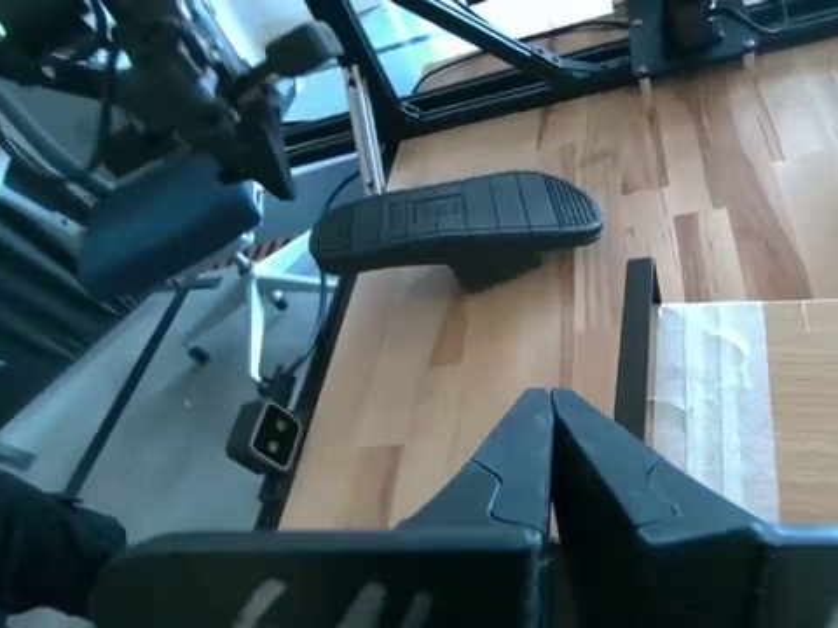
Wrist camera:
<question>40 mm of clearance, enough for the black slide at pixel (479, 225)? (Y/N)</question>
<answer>N.</answer>
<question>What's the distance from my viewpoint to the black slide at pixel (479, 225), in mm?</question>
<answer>471</answer>
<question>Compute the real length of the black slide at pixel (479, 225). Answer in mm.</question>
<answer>243</answer>
